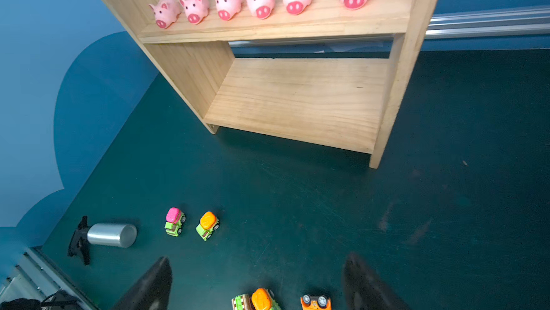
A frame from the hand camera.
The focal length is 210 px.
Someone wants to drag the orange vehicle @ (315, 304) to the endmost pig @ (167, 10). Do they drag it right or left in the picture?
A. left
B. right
A
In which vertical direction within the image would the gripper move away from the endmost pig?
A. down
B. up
A
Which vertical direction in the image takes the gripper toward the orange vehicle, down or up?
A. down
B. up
A
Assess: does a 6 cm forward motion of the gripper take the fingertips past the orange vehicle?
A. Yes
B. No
B
